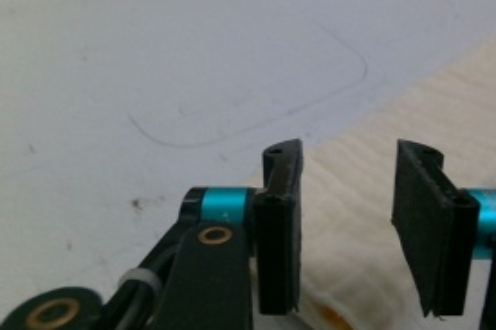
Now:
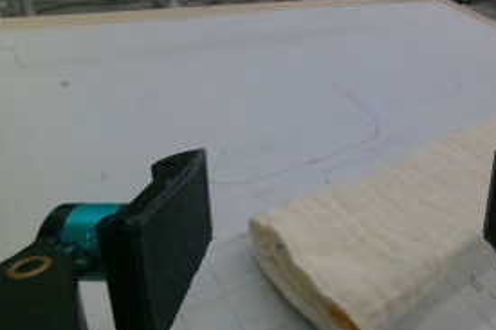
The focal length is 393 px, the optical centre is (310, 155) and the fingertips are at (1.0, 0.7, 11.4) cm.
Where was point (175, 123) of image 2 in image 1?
[124, 78]
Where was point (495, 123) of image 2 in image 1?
[491, 47]
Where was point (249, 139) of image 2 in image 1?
[214, 91]
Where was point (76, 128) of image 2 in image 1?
out of view
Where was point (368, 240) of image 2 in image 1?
[365, 208]
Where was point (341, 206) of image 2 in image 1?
[327, 170]
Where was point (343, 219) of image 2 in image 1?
[331, 186]
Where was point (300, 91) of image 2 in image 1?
[274, 31]
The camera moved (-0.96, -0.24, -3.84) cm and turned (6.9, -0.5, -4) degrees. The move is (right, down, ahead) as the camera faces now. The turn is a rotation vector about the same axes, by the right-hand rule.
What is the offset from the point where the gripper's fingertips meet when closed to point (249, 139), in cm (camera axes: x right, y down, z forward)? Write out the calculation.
Match in image 1: (214, 91)
Lens distortion: small
Corrected for the turn = (214, 91) rotated by (-6.9, 0.5, 4) degrees = (222, 133)
Shift in x = 222 - 249 = -27 px
Pixels from centre = 222 - 310 = -88 px
Depth = (focal length * move right - pixels from centre * move ahead) / shift = (393 * (-0.96) - (-88) * (-3.84)) / (-27) = (-377.28 - 337.92) / (-27) = -715.2 / (-27) = 26.5 cm
Right of the camera = (x - centre x) * depth / focal length = (249 - 310) * 26.5 / 393 = -4.1 cm
Down from the camera = (y - centre y) * depth / focal length = (139 - 155) * 26.5 / 393 = -1.1 cm
From the fingertips = (right, down, depth) - fingertips = (-4.1, -1.1, 26.5) - (1.0, 0.7, 11.4) = (-5.1, -1.8, 15.1) cm
Would the fingertips close on that exact spot? no
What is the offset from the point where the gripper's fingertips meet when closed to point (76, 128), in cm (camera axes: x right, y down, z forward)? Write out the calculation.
Match in image 1: out of view, so can't triangulate
Depth by eye ~ 23.5 cm
Right of the camera = (x - centre x) * depth / focal length = (76 - 310) * 23.5 / 393 = -14.0 cm
Down from the camera = (y - centre y) * depth / focal length = (128 - 155) * 23.5 / 393 = -1.6 cm
From the fingertips = (right, down, depth) - fingertips = (-14.0, -1.6, 23.5) - (1.0, 0.7, 11.4) = (-15.0, -2.3, 12.1) cm
Would the fingertips close on that exact spot? no
